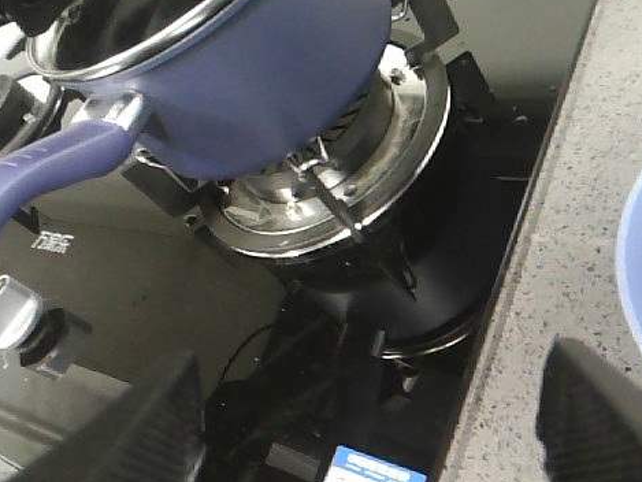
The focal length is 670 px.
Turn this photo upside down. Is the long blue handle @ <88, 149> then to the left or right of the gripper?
right
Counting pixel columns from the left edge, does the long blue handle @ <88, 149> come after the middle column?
no
